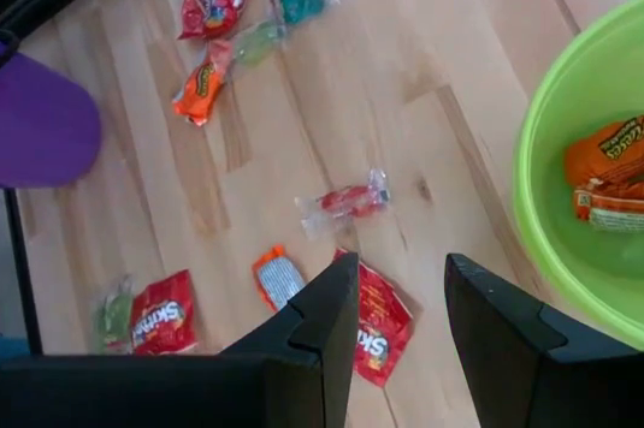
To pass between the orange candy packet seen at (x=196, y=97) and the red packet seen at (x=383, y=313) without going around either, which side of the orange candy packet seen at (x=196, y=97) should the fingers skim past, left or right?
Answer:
Right
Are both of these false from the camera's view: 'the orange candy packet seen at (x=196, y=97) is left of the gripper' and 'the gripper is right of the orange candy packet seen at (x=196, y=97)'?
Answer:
No
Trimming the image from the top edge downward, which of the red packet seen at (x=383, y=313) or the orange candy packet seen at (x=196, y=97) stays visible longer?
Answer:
The red packet
